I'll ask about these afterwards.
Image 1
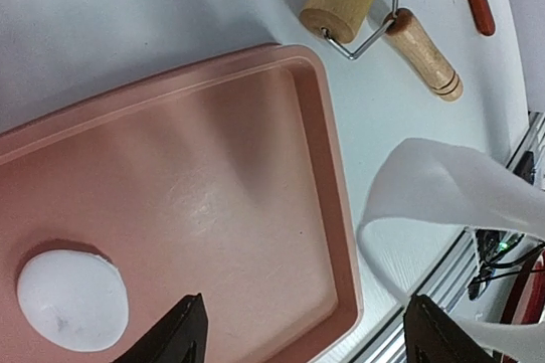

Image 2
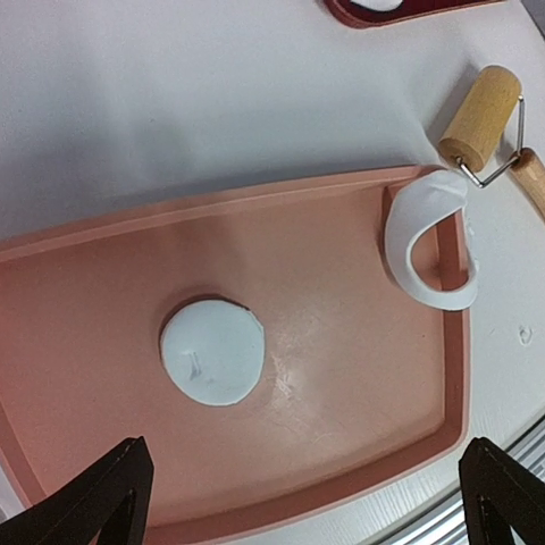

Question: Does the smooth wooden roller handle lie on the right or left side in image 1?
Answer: Right

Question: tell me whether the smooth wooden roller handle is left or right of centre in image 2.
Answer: Right

